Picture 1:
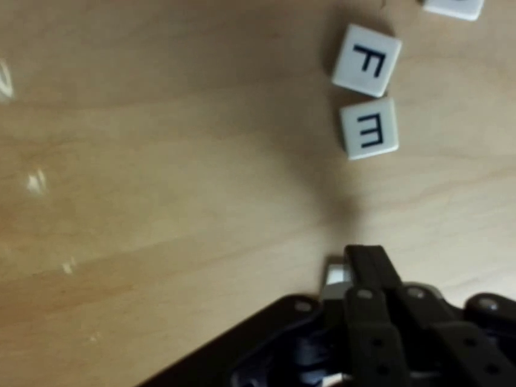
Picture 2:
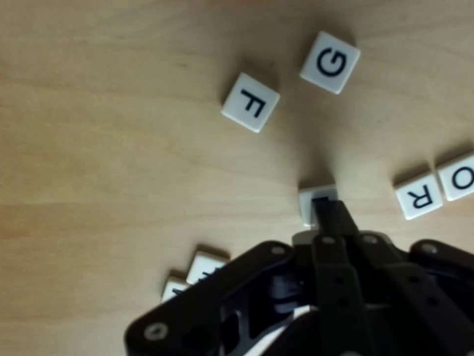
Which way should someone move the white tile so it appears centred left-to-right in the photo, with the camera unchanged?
left
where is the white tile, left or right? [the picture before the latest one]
right
